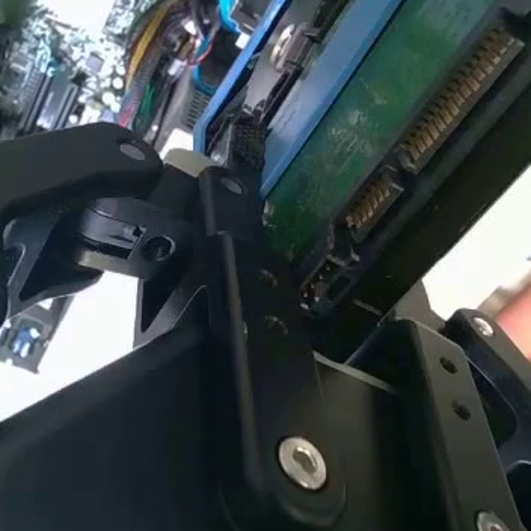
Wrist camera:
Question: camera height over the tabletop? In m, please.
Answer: It's 0.428 m up.

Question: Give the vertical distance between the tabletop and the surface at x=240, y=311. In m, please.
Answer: It's 0.368 m up.

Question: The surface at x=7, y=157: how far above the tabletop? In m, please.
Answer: Its height is 0.349 m.

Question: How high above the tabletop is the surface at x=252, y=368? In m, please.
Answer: It's 0.378 m up.

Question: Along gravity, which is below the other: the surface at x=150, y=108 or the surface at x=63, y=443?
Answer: The surface at x=150, y=108 is lower.

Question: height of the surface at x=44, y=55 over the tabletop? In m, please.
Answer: It's 0.000 m up.

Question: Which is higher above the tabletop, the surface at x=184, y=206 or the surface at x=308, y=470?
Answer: It's the surface at x=308, y=470.

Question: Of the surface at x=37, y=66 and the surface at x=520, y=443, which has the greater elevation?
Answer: It's the surface at x=520, y=443.

